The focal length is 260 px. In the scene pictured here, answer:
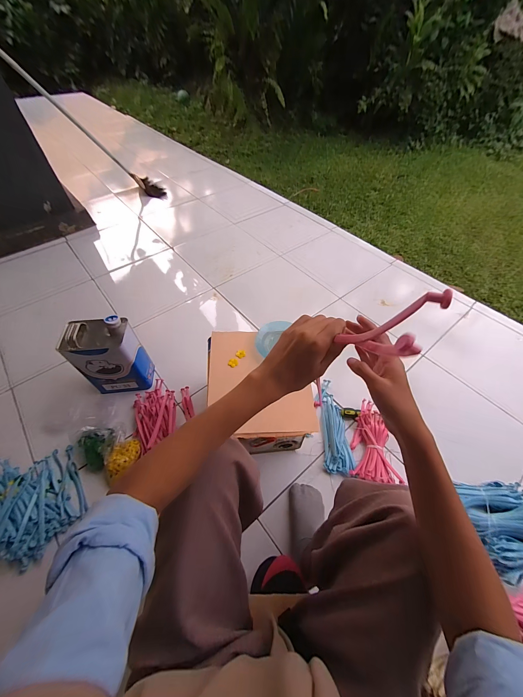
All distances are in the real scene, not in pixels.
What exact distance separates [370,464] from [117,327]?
2.488ft

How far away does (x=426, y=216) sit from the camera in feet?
6.275

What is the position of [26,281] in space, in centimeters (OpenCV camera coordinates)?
(-107.0, -30.7, 118.7)

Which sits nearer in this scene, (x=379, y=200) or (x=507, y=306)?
(x=507, y=306)

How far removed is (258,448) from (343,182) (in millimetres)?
2260

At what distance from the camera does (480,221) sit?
6.175ft

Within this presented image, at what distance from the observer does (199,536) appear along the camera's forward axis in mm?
338

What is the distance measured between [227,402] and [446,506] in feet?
0.842

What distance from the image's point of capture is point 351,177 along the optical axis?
7.119ft

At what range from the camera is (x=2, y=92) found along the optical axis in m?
0.968

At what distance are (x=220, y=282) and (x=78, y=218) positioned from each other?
0.850m

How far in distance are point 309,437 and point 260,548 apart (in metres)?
0.294

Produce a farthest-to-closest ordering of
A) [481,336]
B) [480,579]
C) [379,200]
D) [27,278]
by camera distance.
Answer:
[379,200]
[27,278]
[481,336]
[480,579]

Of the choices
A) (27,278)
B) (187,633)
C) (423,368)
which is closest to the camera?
(187,633)

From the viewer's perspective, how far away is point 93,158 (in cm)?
171.4

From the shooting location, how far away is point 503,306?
1.451 meters

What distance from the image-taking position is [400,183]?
2189mm

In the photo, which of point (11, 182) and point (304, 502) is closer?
point (304, 502)

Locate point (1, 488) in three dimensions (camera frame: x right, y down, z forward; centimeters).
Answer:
(-60.3, 32.5, 60.5)

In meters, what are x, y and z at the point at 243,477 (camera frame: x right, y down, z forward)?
(-0.028, 0.197, 0.398)

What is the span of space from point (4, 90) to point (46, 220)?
44.8 centimetres

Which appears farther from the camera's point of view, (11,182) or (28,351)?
(11,182)

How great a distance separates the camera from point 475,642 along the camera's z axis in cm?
22.5
